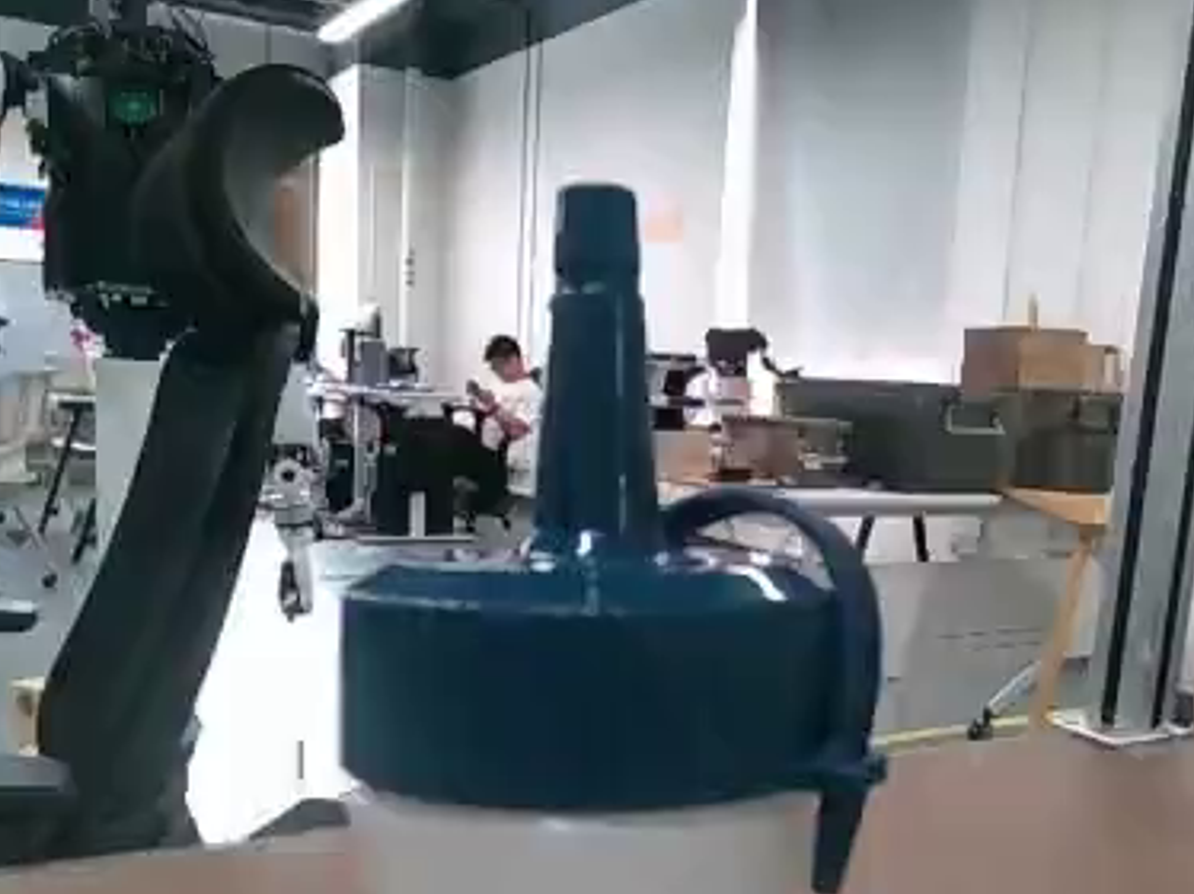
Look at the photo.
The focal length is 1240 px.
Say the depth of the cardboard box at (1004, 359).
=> 3025 mm
